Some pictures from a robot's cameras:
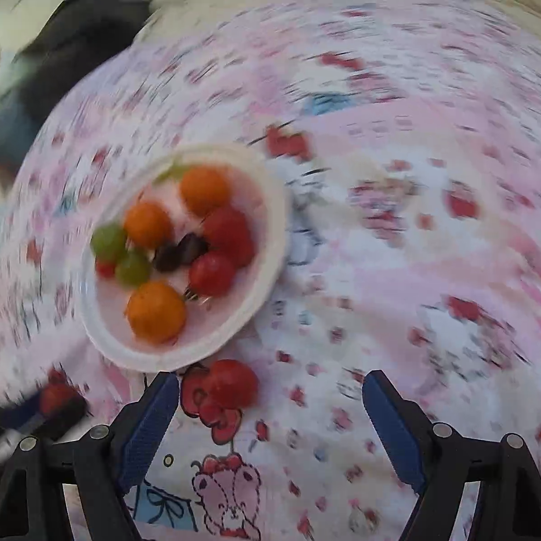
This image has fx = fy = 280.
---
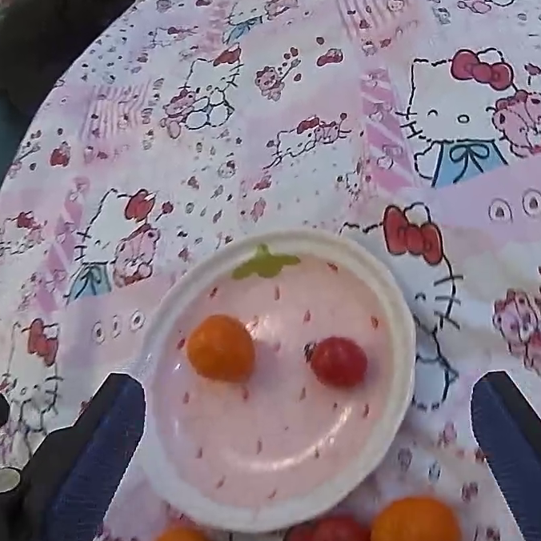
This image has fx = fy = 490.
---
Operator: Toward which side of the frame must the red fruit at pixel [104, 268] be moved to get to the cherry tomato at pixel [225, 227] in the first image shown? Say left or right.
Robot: right
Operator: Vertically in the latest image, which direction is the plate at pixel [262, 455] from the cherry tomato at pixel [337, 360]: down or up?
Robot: down
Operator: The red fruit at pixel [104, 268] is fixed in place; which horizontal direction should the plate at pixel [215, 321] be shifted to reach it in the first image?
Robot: left
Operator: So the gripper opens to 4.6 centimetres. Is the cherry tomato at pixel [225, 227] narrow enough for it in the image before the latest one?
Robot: yes
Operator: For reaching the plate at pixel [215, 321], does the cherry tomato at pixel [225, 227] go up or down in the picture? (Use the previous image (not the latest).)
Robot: down
